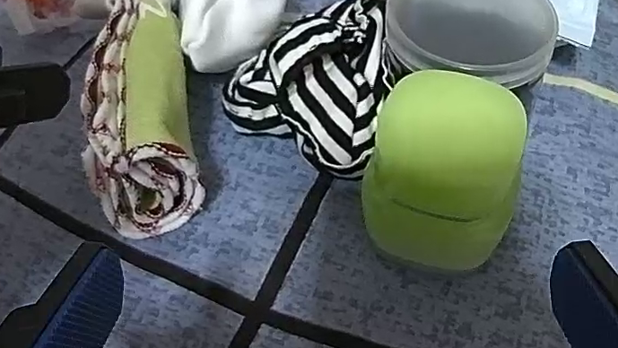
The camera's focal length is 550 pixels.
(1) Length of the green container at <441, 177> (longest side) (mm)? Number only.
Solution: 68
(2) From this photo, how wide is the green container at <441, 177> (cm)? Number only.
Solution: 4.6
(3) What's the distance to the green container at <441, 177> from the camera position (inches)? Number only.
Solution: 6.3
